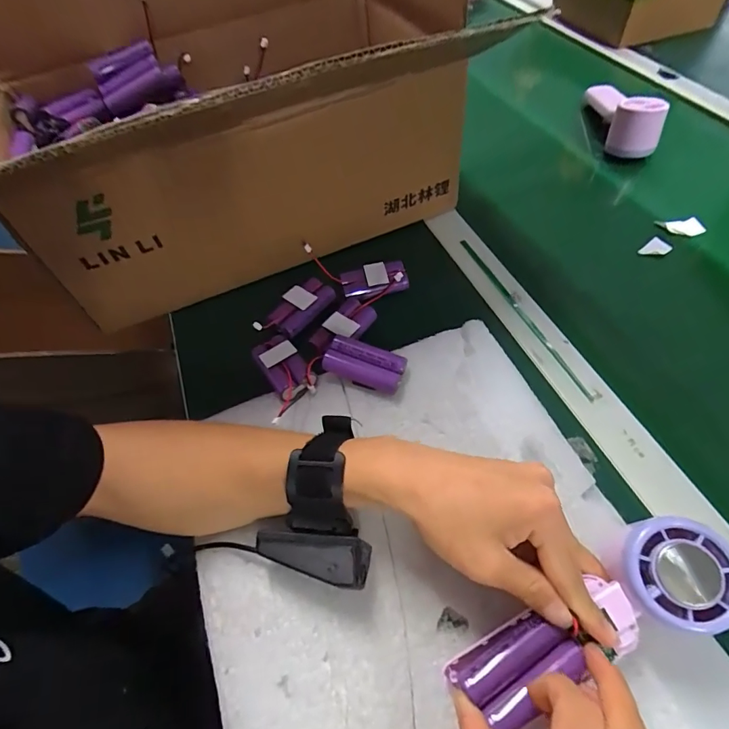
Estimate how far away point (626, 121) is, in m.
0.56
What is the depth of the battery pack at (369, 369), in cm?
38.0
